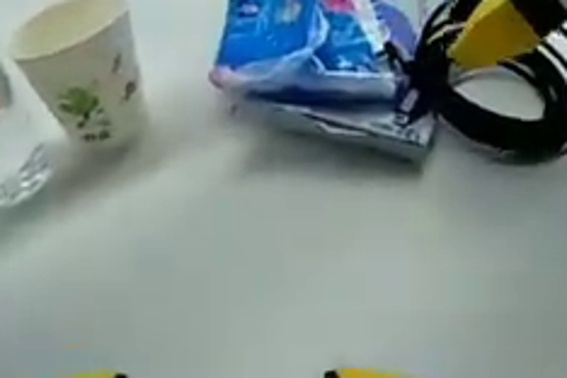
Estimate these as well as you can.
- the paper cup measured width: 6 centimeters
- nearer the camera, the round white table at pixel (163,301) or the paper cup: The round white table
